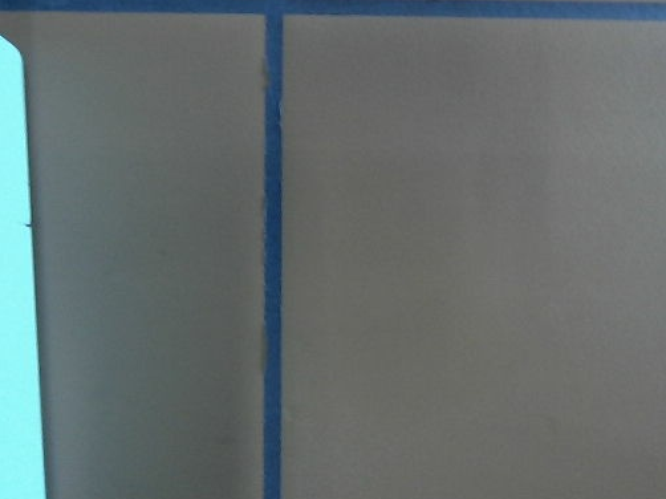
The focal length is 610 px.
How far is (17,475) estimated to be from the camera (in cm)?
35.1

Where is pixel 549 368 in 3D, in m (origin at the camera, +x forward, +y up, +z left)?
(0.339, -0.067, -0.122)

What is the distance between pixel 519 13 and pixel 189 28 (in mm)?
181

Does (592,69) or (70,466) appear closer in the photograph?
(592,69)

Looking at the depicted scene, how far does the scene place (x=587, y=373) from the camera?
0.339 m

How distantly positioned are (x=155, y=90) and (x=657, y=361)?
1.040ft

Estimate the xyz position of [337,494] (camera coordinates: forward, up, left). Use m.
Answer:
(0.348, -0.138, -0.003)

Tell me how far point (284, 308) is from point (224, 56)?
14.3 cm

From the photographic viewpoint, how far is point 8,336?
34.4 cm

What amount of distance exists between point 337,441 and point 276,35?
0.228m

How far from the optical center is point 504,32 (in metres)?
0.331

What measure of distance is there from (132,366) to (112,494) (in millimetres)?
74

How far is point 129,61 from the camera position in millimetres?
342

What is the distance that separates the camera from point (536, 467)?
0.342 m

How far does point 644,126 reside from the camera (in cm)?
33.1

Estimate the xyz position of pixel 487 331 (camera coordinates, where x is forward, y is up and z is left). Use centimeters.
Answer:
(34.0, -4.6, -8.6)

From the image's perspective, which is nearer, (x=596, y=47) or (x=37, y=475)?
(x=596, y=47)

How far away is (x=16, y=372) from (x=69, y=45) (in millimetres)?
182

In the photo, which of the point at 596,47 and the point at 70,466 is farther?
the point at 70,466

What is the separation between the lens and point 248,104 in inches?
13.38

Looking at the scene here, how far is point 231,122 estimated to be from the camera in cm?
34.1
